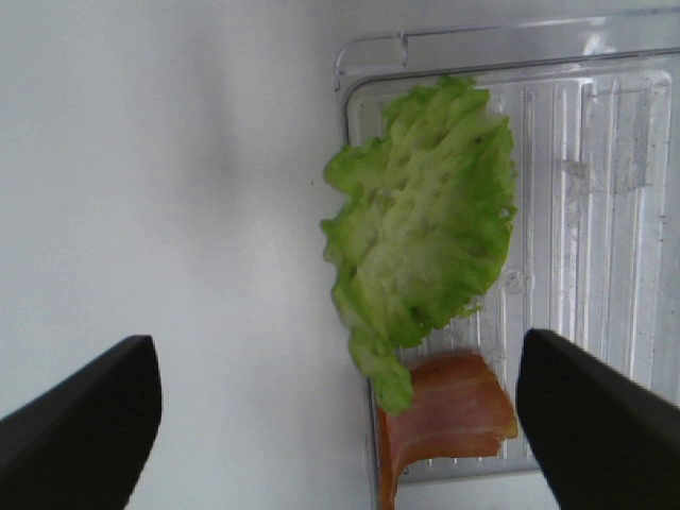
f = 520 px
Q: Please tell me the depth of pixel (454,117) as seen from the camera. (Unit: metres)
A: 0.163m
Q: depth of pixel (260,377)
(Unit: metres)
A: 0.221m
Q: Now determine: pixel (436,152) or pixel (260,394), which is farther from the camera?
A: pixel (260,394)
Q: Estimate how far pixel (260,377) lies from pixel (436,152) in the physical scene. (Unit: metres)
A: 0.120m
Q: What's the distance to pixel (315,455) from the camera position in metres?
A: 0.233m
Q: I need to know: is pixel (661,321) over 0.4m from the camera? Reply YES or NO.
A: NO
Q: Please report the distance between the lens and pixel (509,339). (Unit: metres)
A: 0.222m
